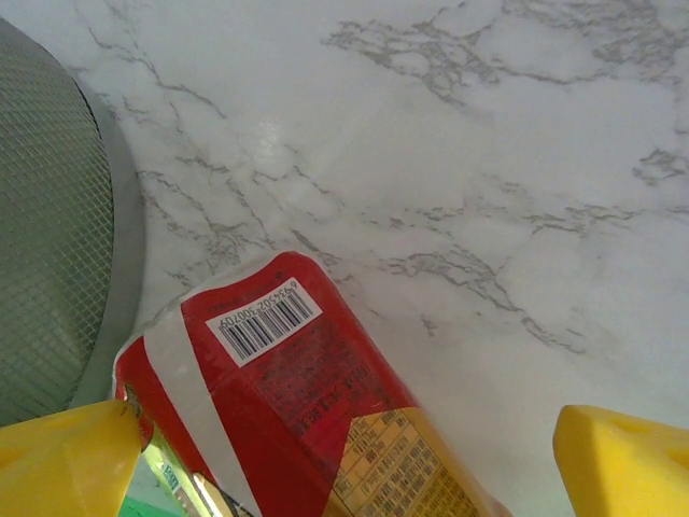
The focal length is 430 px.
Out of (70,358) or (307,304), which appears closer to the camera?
(307,304)

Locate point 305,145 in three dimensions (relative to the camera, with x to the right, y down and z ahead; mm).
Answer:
(-14, -43, 157)

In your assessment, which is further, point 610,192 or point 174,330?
point 610,192

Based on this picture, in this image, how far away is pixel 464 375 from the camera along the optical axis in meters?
0.133

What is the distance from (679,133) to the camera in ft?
0.427

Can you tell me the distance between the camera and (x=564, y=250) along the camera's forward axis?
132 millimetres

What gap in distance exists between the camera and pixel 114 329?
15.0cm

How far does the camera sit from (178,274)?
0.524 feet

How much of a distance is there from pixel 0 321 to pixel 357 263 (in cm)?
10.2

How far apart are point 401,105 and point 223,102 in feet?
0.231

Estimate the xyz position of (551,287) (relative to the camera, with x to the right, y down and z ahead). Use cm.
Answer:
(6.5, 0.8, 13.1)

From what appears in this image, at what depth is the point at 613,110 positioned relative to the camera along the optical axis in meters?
0.136

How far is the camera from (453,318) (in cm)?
13.6

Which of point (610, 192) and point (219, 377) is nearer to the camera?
point (219, 377)

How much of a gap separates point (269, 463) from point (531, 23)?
159mm

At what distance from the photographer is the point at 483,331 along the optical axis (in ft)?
0.438

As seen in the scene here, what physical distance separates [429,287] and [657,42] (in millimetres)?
108

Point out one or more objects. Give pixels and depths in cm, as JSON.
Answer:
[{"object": "red-labelled bottle", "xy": [291, 399], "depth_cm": 8.3}]
